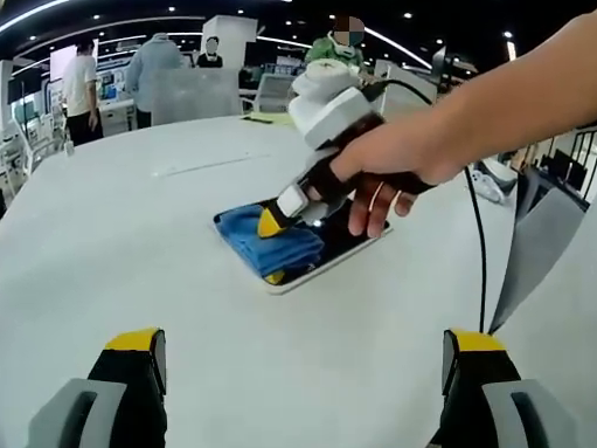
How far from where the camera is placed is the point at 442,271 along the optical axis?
0.297 m

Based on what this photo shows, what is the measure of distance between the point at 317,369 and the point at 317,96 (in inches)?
9.05

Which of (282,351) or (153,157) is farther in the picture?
(153,157)

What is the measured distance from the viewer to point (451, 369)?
0.245ft

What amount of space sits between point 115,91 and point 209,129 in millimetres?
5982

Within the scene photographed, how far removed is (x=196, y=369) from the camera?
0.164 meters

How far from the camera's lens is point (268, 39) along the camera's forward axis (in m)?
4.858

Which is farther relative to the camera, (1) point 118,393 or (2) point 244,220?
(2) point 244,220

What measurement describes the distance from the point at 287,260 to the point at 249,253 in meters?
0.043

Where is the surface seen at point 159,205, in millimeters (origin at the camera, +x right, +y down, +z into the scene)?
(-228, -31, 360)

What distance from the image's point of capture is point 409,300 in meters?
0.252

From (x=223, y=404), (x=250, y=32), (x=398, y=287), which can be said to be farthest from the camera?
(x=250, y=32)

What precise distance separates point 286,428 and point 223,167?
49.0 centimetres

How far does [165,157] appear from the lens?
54.6 cm

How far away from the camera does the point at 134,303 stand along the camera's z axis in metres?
0.203

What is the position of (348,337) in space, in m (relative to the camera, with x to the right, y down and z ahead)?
(0.047, 0.105, 0.209)

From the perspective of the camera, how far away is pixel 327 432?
13.2 centimetres

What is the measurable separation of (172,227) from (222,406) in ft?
0.817

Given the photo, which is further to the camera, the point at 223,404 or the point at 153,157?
the point at 153,157

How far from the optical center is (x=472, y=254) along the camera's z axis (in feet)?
1.118

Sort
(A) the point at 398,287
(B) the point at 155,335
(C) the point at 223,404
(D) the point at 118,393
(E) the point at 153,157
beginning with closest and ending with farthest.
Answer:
(D) the point at 118,393
(B) the point at 155,335
(C) the point at 223,404
(A) the point at 398,287
(E) the point at 153,157

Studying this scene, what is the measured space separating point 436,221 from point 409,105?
1.128 m

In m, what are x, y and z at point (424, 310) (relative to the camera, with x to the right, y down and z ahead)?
(0.142, 0.097, 0.240)
